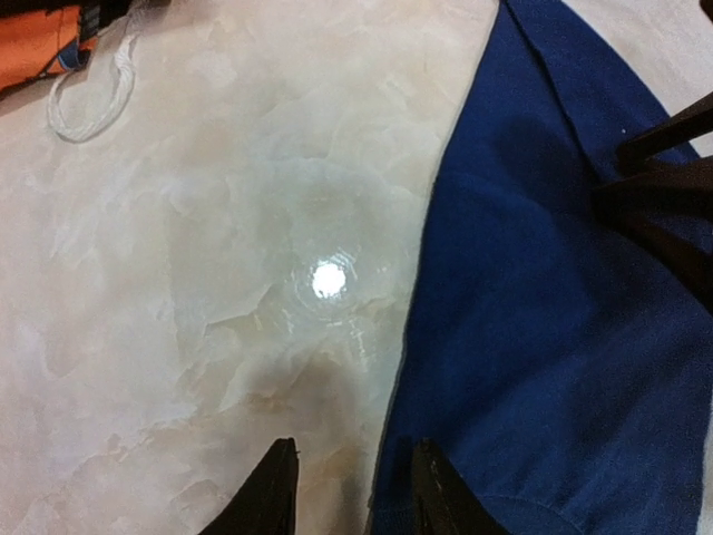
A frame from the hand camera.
* **d_depth(pixel (612, 377), pixel (135, 504)) (inches):** 0.9
* **estimated depth of pixel (55, 382) (inches):** 4.2
* **pixel (485, 475) camera distance (inches):** 4.4
* **depth at pixel (49, 138) (inches):** 5.0
* **pixel (95, 299) z-depth (inches):** 4.6
